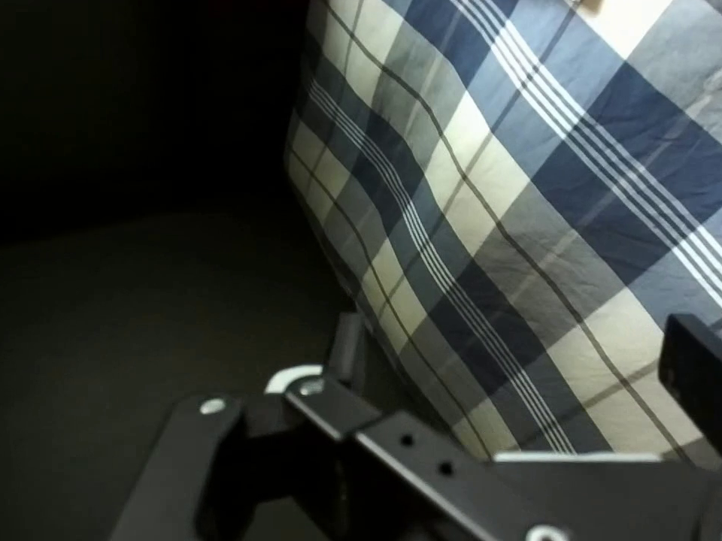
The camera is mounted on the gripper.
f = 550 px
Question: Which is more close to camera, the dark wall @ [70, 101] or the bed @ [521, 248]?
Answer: The bed.

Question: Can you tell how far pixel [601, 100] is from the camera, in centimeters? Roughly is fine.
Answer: 51 centimeters.

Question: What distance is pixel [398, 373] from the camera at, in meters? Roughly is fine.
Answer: 1.01 meters.

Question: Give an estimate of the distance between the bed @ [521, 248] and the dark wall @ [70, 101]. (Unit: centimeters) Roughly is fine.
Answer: 78 centimeters.

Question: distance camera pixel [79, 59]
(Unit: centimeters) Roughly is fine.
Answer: 90 centimeters.

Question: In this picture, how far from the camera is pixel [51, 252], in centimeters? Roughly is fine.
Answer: 118 centimeters.

